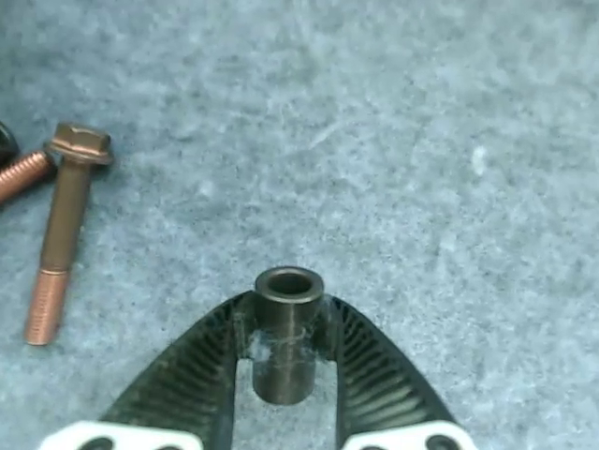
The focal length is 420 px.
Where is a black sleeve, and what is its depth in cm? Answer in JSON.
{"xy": [287, 370], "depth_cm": 11.3}
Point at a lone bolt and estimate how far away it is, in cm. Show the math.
Position in the image: (64, 234)
Opposite edges: (26, 321), (87, 128)
Apparent size = √((87 − 26)² + (321 − 128)²) = 202 px
True size ≈ 6.9 cm
Distance from the camera = focal length × true size ÷ apparent size = 420 × 6.9 ÷ 202 = 14.3 cm
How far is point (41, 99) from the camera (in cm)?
14.2
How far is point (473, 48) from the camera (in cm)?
14.2
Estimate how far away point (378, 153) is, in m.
0.14
